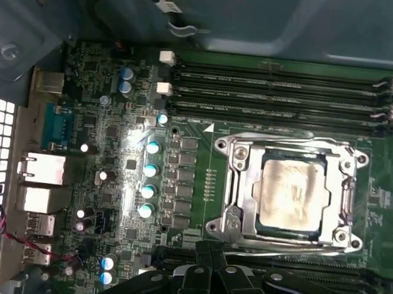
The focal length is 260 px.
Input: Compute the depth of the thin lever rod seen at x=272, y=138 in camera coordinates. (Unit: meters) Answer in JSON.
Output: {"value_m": 0.173}
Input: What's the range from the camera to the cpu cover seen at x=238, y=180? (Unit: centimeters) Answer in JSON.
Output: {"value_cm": 16.9}
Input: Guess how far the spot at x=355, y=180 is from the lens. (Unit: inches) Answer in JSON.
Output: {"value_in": 6.7}
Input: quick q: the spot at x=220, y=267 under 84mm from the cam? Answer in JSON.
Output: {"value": false}
